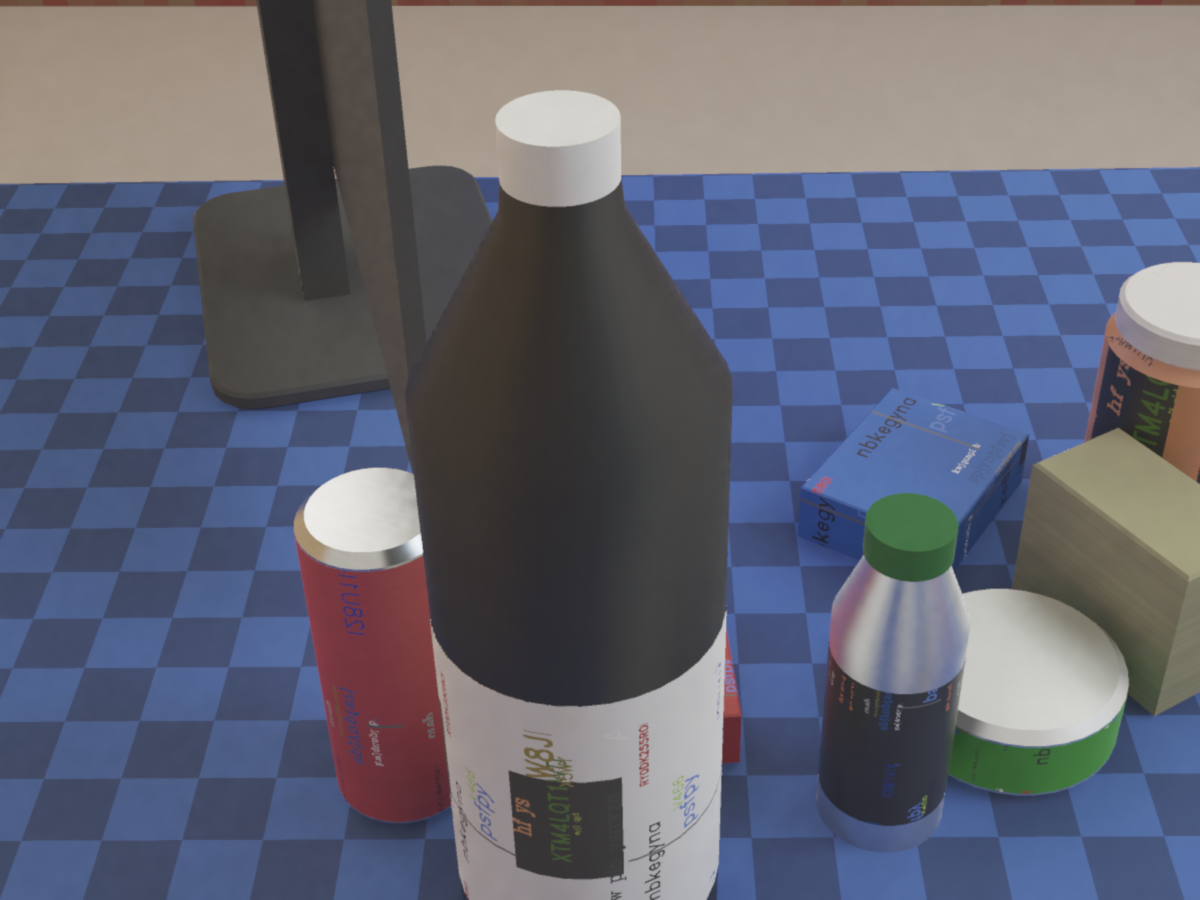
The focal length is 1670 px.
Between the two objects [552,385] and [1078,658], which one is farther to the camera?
[1078,658]

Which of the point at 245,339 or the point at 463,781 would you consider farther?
the point at 245,339

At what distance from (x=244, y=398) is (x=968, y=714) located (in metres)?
0.403

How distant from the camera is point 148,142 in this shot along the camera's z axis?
9.524 ft

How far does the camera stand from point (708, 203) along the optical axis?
100.0 cm

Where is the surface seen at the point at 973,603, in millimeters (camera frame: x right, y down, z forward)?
(149, 61, 665)

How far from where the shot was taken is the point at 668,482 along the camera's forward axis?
42.3 cm

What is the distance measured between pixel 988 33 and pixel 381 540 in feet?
9.448

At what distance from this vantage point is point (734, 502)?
774mm

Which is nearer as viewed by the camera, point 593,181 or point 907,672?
point 593,181

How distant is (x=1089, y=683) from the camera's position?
62.9 cm

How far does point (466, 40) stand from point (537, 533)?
9.576 feet

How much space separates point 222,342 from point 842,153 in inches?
81.83

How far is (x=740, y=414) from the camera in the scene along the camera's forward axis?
82.9cm

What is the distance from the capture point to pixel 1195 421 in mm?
672

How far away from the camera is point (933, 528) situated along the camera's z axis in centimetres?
54.3

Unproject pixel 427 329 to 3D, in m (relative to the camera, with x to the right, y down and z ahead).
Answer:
(-0.091, -0.063, 0.879)
